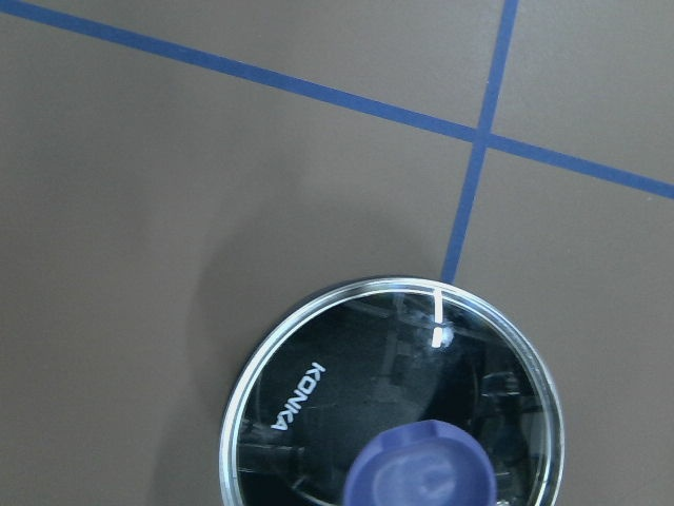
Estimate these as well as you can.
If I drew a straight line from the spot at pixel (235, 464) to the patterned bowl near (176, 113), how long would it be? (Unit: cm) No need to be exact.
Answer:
I can't answer that: there isn't a patterned bowl in the photo.
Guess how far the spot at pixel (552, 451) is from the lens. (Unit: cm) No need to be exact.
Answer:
26 cm
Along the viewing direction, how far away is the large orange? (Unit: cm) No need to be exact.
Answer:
I can't tell, because I don't see any large orange.
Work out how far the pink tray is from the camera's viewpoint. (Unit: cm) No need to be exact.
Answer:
I'd need a view that shows the pink tray, and this one doesn't.
